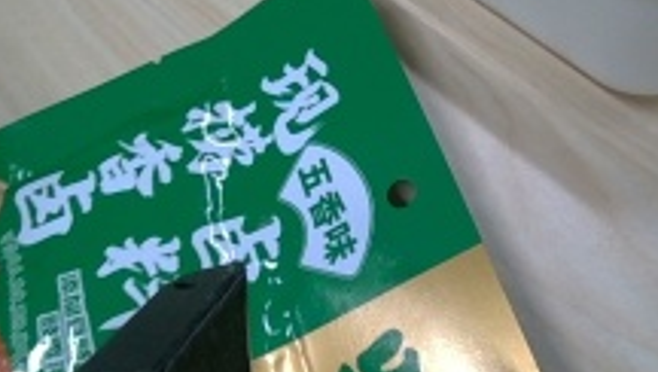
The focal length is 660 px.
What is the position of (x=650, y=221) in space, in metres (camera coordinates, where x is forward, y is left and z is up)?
(0.157, -0.080, -0.008)

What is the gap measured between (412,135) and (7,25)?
17.0 cm

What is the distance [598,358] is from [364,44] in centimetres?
10.7

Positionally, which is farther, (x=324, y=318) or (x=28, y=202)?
(x=28, y=202)

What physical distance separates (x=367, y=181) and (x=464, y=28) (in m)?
0.061

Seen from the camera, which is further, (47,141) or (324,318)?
(47,141)

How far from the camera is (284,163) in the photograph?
0.620ft

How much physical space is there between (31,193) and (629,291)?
0.556 feet

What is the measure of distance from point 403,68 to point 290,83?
34 mm

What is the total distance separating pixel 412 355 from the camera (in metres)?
0.149

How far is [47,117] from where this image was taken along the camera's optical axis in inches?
8.71

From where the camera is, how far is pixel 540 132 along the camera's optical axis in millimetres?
177

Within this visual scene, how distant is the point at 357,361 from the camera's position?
155 millimetres

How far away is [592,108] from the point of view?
0.175m

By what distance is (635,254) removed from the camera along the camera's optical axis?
0.154m

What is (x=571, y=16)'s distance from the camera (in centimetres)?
15.6

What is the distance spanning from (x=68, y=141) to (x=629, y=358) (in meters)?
0.171

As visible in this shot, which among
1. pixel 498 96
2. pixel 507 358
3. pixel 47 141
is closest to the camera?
pixel 507 358

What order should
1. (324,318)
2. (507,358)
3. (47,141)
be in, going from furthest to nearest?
(47,141)
(324,318)
(507,358)

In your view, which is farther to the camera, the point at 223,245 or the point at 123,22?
the point at 123,22

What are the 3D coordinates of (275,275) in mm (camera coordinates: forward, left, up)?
(176, 14, -24)

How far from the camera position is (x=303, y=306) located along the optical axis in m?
0.168

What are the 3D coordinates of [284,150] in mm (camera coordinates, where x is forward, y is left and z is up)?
(191, 12, 9)
